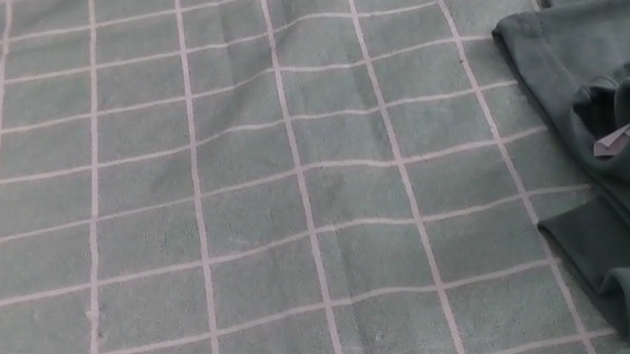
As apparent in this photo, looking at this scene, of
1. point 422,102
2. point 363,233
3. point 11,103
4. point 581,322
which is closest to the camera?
point 581,322

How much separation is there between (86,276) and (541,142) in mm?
212

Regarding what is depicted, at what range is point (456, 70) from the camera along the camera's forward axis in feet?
1.643

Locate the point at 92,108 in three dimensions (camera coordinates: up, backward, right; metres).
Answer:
(0.034, -0.520, -0.113)

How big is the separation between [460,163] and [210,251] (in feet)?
0.393

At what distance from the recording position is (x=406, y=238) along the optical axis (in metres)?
0.423

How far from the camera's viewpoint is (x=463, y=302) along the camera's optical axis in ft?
1.289

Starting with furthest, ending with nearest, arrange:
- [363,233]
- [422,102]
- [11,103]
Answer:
[11,103] > [422,102] > [363,233]

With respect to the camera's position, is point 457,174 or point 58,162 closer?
point 457,174

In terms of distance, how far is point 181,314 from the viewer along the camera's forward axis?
40.9 centimetres

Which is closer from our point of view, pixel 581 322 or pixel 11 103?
pixel 581 322

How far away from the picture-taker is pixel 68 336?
1.340 feet

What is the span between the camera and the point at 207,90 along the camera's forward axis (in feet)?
1.698

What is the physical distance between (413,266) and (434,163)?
0.212 feet

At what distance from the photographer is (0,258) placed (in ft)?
1.468

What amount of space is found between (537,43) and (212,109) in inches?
6.51

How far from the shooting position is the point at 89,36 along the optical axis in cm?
56.7

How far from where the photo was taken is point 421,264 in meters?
0.410

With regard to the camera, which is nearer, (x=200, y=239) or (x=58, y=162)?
(x=200, y=239)

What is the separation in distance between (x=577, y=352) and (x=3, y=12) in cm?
39.3

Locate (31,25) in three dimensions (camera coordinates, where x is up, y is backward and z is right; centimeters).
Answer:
(8.4, -58.1, -15.9)

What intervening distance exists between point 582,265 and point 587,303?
1.6 centimetres

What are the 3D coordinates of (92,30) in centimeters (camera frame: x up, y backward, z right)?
(8.1, -57.2, -12.3)
